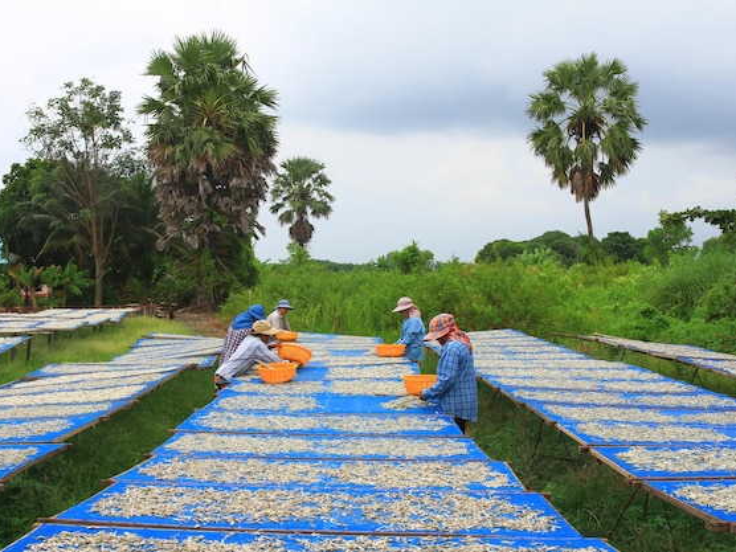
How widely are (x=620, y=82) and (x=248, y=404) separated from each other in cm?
1736

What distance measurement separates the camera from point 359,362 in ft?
21.2

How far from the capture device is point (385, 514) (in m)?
2.42

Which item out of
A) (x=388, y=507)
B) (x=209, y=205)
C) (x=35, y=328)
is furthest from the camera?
(x=209, y=205)

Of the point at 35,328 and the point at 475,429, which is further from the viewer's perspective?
the point at 35,328

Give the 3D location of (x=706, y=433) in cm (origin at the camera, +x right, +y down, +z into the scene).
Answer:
(193, 90, 380)

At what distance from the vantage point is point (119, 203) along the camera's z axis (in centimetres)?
1758

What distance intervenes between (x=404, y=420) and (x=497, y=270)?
7.19 metres

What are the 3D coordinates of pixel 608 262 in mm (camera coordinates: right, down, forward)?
(6394, -351, 17682)

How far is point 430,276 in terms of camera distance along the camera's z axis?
11.3m

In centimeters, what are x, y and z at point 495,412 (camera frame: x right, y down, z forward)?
(122, 130, 634)

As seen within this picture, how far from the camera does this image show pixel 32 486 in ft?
12.9

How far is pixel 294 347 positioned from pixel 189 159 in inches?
393

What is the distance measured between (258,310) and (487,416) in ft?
7.85

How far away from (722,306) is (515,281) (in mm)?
2990

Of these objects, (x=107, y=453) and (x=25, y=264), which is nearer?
(x=107, y=453)

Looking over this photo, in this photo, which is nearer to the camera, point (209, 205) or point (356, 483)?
point (356, 483)

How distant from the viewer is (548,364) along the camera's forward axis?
21.6ft

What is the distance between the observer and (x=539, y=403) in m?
4.56

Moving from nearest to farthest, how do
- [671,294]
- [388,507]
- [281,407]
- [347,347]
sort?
[388,507], [281,407], [347,347], [671,294]

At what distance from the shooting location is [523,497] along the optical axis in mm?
2614

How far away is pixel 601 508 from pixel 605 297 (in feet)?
32.2

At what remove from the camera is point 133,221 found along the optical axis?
1829 cm
